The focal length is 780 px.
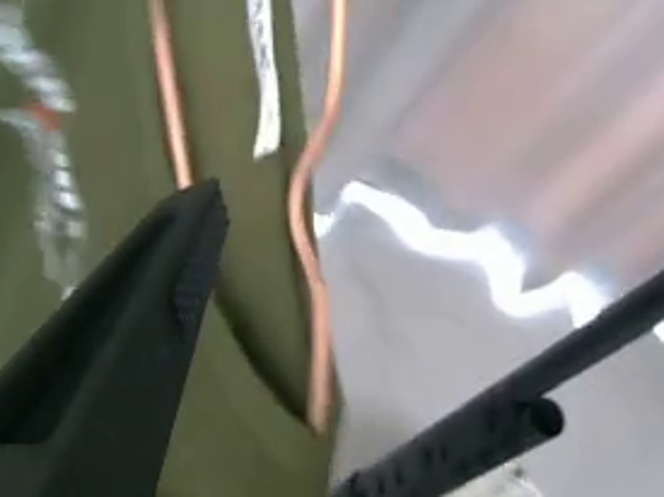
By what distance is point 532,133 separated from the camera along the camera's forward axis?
3.857 feet

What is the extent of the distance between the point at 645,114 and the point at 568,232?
306 millimetres

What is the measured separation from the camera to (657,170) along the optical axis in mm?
1187

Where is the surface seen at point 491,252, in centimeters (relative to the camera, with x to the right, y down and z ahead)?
(29.8, 0.5, 144.7)

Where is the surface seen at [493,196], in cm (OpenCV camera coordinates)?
(27.4, -9.0, 131.0)

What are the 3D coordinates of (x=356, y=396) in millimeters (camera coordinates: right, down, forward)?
(40, 232, 1254)

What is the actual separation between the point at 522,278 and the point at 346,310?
1.246 ft

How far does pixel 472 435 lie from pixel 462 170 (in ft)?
2.713

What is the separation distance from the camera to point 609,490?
1362 mm

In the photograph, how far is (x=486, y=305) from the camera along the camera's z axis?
4.712 ft

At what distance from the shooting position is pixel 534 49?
1043mm

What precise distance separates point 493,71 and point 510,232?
1.290 ft

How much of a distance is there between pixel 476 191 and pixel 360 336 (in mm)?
310

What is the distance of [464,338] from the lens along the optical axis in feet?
4.527

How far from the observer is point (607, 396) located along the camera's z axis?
1465 mm

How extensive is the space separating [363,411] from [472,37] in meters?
0.595

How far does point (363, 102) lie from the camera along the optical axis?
46.23 inches

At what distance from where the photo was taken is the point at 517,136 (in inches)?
46.64
